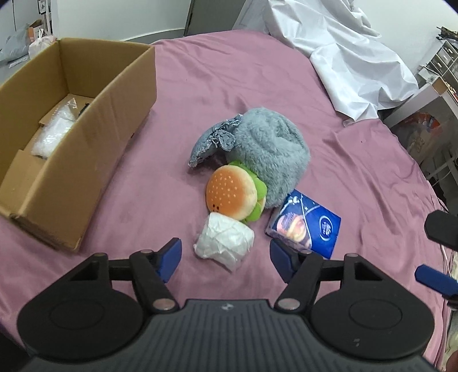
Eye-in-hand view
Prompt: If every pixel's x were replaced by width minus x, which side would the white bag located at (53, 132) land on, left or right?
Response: Right

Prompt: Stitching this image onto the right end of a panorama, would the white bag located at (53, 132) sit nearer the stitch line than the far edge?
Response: Yes

